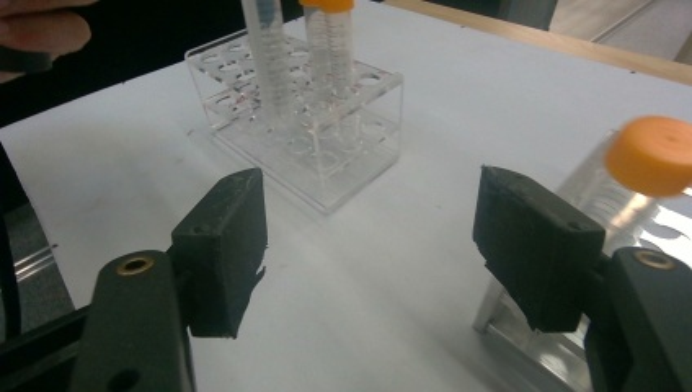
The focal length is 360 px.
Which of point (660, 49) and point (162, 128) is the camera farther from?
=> point (660, 49)
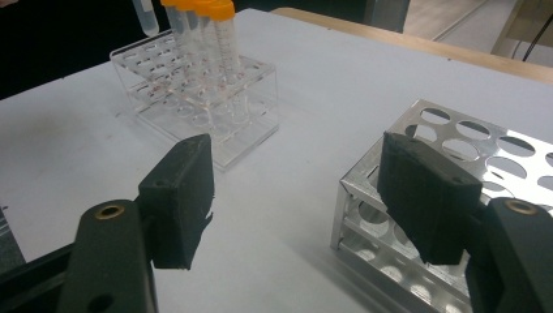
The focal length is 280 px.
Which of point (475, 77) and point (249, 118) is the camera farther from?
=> point (475, 77)
